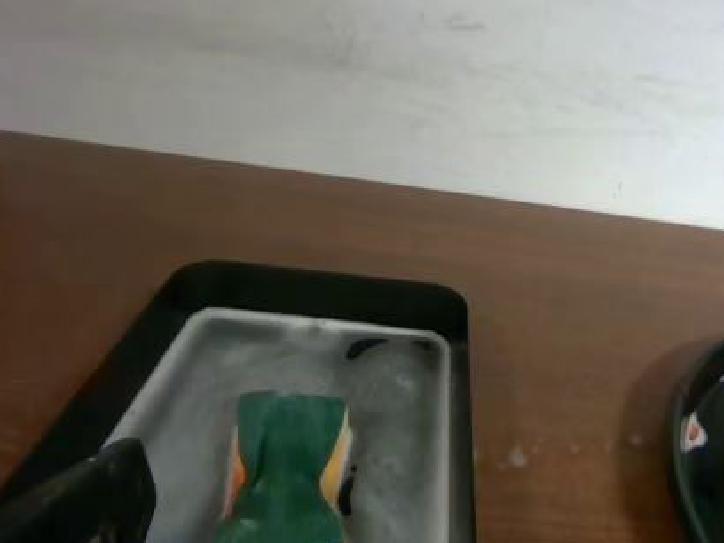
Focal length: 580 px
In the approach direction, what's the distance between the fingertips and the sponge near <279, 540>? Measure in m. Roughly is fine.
About 0.08 m.
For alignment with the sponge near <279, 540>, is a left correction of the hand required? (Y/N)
Y
